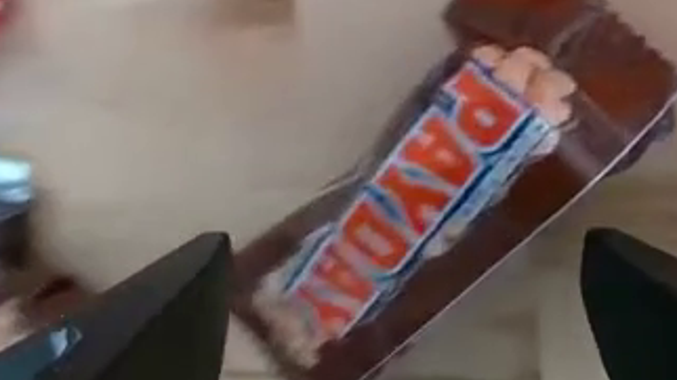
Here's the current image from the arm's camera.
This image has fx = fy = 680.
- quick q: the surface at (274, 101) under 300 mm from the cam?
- Yes.
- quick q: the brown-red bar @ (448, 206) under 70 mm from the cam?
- No.
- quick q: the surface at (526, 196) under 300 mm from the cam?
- Yes.
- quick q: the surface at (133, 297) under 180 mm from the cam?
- Yes.
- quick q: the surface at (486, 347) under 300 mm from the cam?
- Yes.
